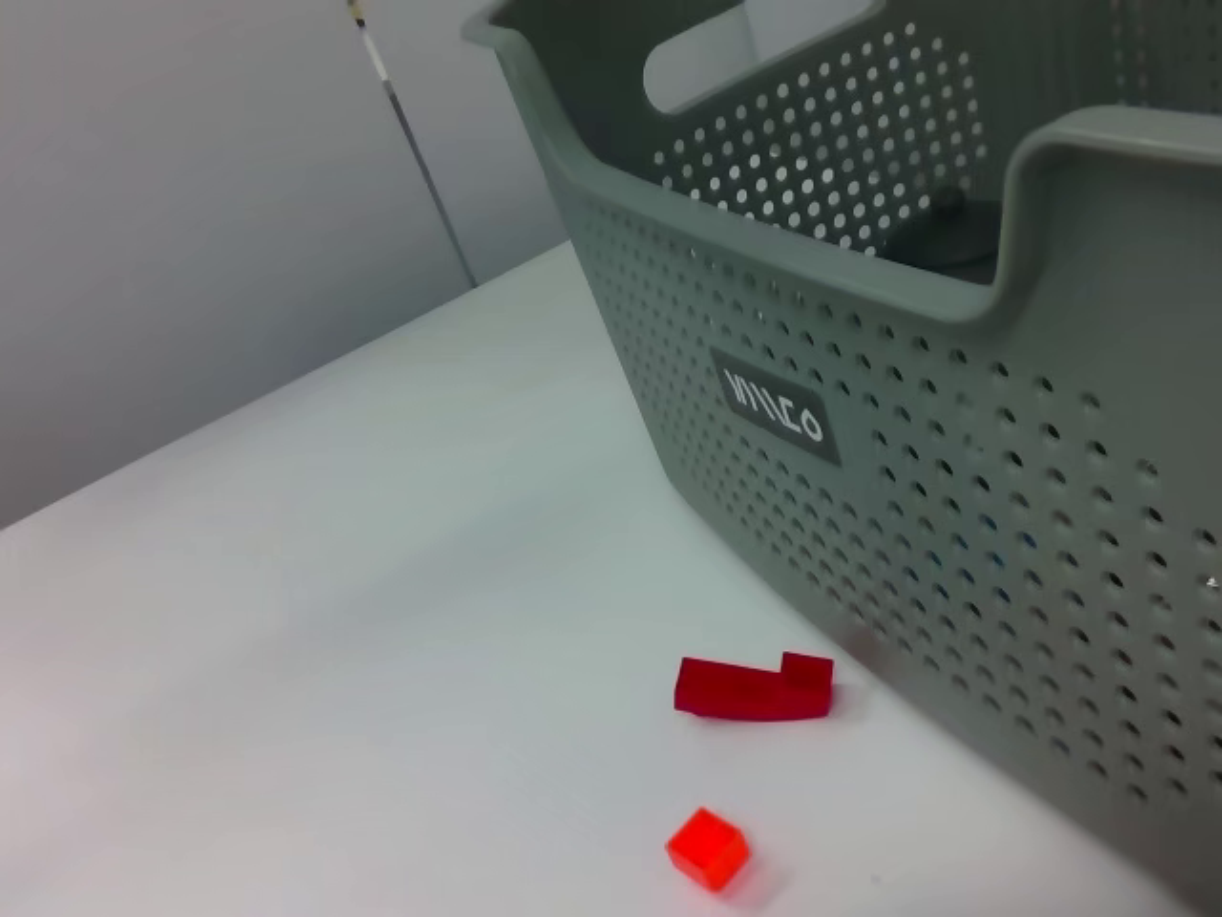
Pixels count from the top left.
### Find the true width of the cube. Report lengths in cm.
1.9 cm

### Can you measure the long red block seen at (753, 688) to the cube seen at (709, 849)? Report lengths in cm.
5.9 cm

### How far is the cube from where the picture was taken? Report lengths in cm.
31.0 cm

